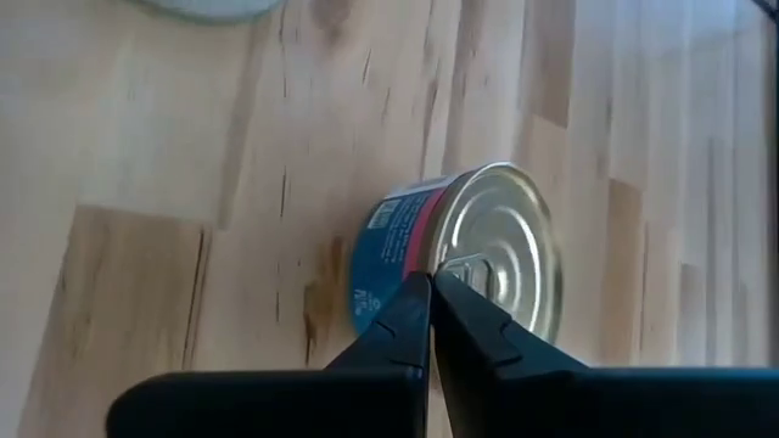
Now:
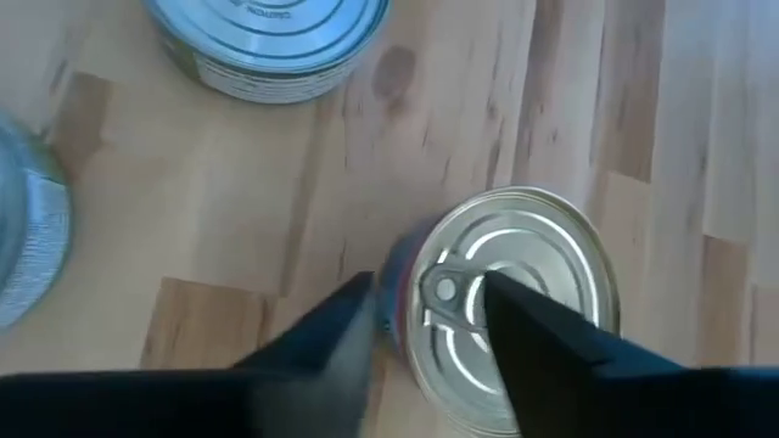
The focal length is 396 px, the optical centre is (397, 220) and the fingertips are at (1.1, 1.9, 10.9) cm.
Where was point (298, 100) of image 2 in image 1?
[231, 14]
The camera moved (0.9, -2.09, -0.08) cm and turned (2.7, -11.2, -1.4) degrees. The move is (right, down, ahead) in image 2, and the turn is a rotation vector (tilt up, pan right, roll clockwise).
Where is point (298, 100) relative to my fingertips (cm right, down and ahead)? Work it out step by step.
Match in image 1: (231, 14)
Lens distortion: small
Without the rotation = (231, 14) rotated by (-2.7, 11.2, 1.4) degrees = (323, 45)
Disparity in y = 45 - 100 = -55 px
Pixels from centre = 45 - 220 = -175 px
Depth = (focal length * move down - pixels from centre * move ahead) / disparity = (396 * (-2.09) - (-175) * (-0.08)) / (-55) = (-827.64 - 14) / (-55) = -841.64 / (-55) = 15.3 cm
Right of the camera = (x - centre x) * depth / focal length = (298 - 397) * 15.3 / 396 = -3.8 cm
Down from the camera = (y - centre y) * depth / focal length = (100 - 220) * 15.3 / 396 = -4.6 cm
From the fingertips = (right, down, depth) - fingertips = (-3.8, -4.6, 15.3) - (1.1, 1.9, 10.9) = (-4.9, -6.5, 4.4) cm
Is that point where the fingertips would close? no
